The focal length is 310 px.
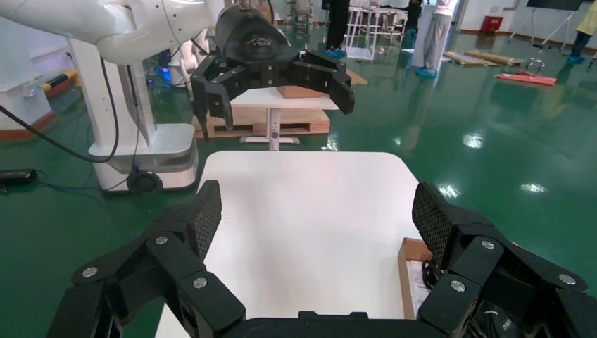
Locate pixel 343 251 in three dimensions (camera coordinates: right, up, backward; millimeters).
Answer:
(84, -156, -604)

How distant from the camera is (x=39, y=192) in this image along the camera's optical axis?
202.2 centimetres

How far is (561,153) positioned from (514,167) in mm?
589

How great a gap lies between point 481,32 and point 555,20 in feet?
4.32

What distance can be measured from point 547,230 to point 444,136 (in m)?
1.24

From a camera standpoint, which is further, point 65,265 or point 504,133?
point 504,133

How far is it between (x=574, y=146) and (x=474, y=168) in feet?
3.75

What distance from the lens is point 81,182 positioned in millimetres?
2105

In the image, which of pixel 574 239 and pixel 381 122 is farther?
pixel 381 122

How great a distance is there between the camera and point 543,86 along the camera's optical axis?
4.11 metres

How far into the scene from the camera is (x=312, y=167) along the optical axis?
0.84m

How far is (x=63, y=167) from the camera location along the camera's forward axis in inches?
89.10

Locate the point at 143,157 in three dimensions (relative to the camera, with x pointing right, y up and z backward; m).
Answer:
(-0.913, 0.087, -1.786)

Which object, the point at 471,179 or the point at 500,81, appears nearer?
the point at 471,179

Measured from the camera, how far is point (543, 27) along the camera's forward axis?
20.722ft

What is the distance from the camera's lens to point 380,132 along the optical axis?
2.98 m

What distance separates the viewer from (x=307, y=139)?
2859 millimetres

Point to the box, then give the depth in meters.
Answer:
(406, 277), 0.527 meters
